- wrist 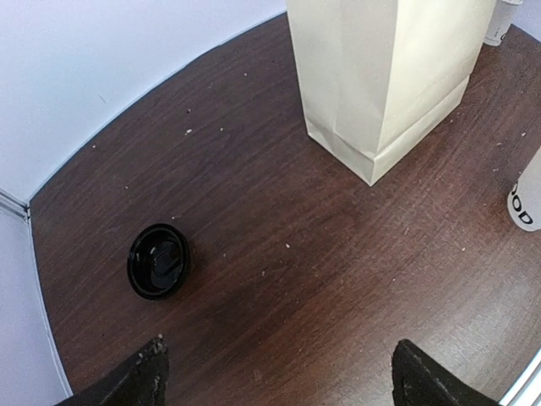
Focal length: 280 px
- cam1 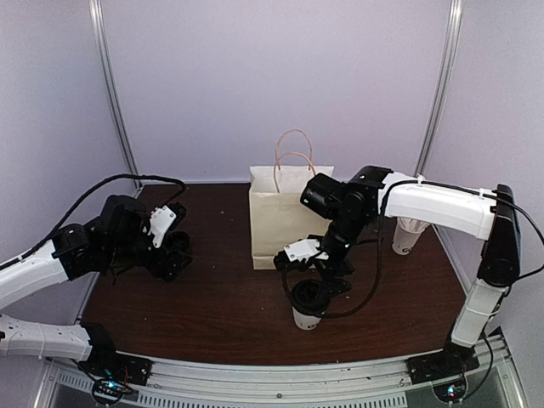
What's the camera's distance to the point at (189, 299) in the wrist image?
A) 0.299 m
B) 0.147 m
A) 0.299 m
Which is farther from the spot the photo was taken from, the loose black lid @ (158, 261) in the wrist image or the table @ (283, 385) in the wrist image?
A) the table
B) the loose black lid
B) the loose black lid
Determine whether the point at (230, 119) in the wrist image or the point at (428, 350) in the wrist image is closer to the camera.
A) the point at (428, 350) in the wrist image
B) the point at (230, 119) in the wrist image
A) the point at (428, 350) in the wrist image
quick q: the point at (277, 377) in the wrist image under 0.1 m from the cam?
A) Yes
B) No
B) No
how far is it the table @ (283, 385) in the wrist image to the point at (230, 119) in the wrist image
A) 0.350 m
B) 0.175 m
A) 0.350 m
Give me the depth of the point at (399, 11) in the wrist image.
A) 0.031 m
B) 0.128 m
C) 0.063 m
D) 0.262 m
B) 0.128 m
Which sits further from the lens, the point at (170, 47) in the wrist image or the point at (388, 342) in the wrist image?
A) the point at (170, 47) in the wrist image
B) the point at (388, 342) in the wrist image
A) the point at (170, 47) in the wrist image
